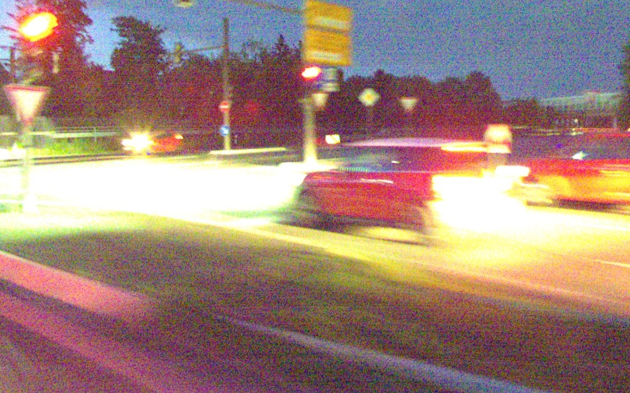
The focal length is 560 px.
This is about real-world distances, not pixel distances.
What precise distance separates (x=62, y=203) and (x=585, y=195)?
11.0 metres

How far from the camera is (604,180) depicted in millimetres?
9758

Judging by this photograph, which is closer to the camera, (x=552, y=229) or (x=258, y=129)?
(x=552, y=229)

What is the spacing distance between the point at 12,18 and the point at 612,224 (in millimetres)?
70005

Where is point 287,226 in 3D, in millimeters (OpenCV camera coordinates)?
(-470, 491, 9798)

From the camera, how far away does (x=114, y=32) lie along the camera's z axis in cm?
5240

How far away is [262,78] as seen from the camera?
2542 inches

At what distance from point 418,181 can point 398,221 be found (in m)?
0.67

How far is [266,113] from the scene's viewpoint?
6400 centimetres

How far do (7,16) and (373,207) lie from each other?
6879 centimetres

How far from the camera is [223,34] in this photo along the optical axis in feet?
99.8

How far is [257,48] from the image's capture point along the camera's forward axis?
6077cm

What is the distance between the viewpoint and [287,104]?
215 feet

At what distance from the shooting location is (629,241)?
7552 mm

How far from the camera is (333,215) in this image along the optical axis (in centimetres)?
885

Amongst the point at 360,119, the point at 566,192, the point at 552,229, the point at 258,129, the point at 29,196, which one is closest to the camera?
the point at 552,229

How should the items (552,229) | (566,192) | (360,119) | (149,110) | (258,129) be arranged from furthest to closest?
(360,119)
(258,129)
(149,110)
(566,192)
(552,229)

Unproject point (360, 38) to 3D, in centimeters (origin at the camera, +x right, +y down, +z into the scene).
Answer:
(179, -606, 2173)

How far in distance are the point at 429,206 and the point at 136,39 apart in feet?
157

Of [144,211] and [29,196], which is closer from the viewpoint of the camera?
[144,211]

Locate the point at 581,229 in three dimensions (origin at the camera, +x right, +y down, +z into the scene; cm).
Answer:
(409, 50, 855)

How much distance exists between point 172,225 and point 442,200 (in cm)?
428

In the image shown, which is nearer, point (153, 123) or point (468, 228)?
point (468, 228)
